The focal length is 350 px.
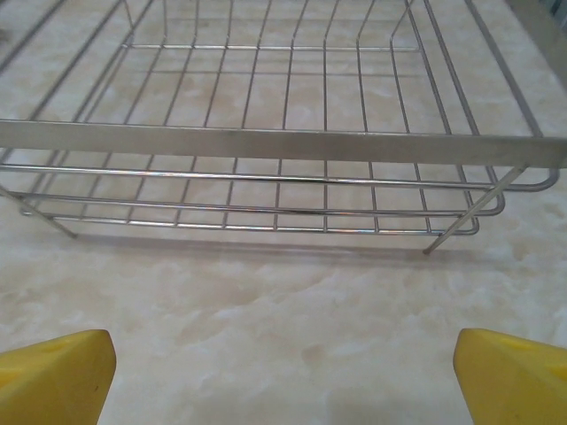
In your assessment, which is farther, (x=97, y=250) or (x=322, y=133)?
(x=97, y=250)

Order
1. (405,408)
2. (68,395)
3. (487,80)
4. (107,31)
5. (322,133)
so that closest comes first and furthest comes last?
(68,395) < (322,133) < (405,408) < (487,80) < (107,31)

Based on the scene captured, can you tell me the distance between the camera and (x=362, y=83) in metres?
0.328

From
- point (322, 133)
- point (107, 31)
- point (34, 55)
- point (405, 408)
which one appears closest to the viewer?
point (322, 133)

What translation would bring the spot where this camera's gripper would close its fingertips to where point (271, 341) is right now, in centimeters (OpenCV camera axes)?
(-0.7, 3.3, 9.8)

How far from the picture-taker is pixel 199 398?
6.88 inches

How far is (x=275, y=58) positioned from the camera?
0.355m

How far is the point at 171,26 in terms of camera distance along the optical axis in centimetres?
40.0

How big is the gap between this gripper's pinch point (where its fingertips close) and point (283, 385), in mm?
99

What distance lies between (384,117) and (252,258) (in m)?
0.173

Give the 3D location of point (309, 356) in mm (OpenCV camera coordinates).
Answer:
(14, 75, 186)

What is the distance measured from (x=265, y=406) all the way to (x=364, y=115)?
0.234 m

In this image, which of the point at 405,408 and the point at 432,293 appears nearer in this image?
the point at 405,408

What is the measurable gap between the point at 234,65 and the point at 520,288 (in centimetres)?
30.9

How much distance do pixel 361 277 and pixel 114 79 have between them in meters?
0.303

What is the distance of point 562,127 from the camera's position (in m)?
0.289

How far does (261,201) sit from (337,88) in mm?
147

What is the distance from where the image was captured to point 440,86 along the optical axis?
32.4 cm

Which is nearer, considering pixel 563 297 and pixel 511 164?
pixel 511 164

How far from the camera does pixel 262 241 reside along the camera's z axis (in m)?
0.229

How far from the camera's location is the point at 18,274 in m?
0.217

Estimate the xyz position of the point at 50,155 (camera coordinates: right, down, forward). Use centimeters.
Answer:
(-18.9, -4.9, 28.0)

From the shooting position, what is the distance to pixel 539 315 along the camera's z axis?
197mm

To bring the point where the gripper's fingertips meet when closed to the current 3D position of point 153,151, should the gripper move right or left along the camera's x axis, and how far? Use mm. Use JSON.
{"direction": "left", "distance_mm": 51}

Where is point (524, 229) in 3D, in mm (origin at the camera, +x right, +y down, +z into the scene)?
(160, 9, 230)

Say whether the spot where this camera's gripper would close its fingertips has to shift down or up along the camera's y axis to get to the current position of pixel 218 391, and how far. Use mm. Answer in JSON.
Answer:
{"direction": "down", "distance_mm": 54}

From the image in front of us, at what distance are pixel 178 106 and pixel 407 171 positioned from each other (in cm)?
20.6
